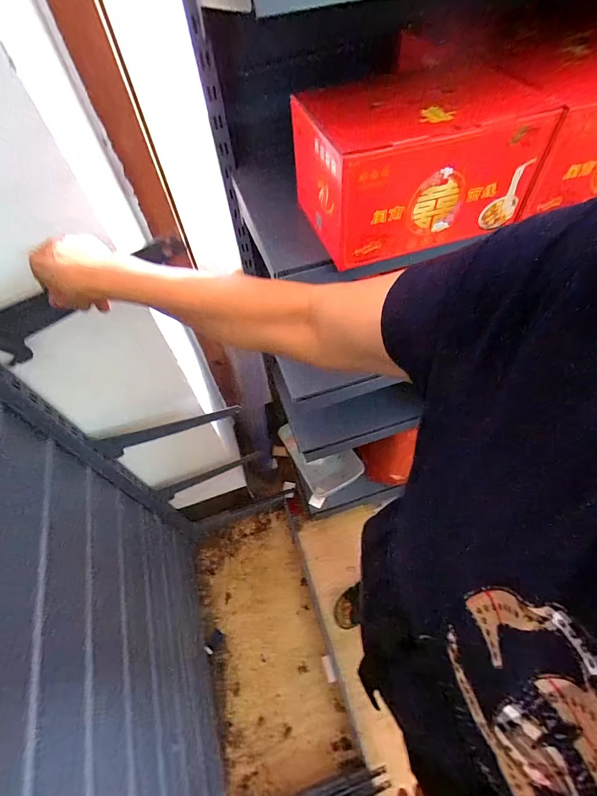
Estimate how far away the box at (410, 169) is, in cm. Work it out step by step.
Edge pixels: (295, 168), (565, 112)
Real size ≈ 37.9 cm
Size in the image = √((565 - 295)² + (168 - 112)²) = 276 px
Focal length ≈ 360 px
Distance = focal length · real size / size in the image = 360 · 37.9 / 276 = 49.4 cm
